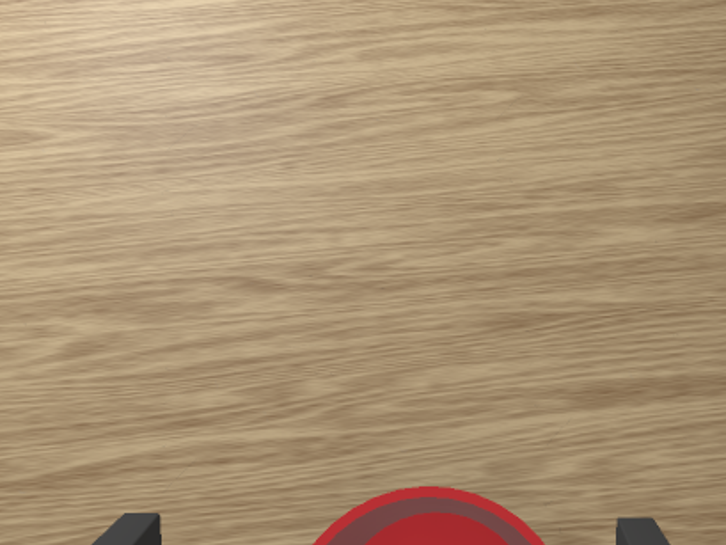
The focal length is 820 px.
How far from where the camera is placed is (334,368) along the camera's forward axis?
1.144 feet

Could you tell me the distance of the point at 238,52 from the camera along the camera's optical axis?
40.5cm

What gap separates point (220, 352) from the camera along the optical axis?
357mm

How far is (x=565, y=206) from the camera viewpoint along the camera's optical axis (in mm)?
361

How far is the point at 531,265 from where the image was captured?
35.4 cm

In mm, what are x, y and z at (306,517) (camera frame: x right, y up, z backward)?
(-22, -98, -330)

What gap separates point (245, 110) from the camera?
0.394 metres

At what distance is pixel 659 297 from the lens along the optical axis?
34.3cm

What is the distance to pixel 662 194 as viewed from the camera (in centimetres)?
35.8

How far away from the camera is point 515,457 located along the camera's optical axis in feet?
1.076
